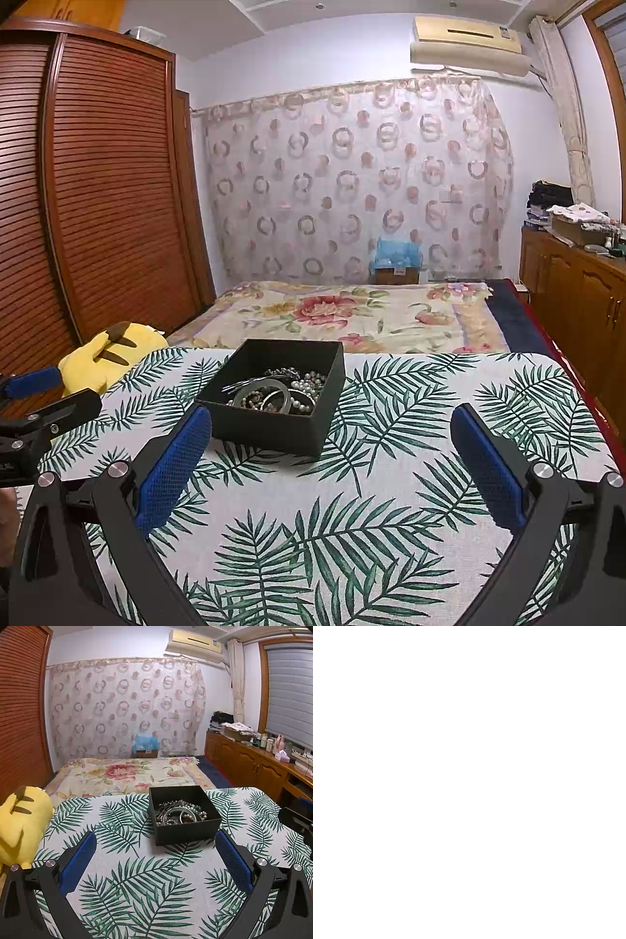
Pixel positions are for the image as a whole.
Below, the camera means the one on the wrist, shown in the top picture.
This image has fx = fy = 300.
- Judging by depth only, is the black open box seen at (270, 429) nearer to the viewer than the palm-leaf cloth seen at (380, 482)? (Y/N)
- N
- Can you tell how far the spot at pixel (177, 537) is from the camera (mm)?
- 181 mm
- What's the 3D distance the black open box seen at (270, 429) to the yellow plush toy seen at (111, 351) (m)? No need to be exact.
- 0.66 m
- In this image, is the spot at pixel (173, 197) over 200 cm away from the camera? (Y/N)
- N
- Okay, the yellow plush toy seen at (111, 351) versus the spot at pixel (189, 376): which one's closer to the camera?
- the spot at pixel (189, 376)
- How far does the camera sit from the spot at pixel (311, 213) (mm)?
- 2113 mm
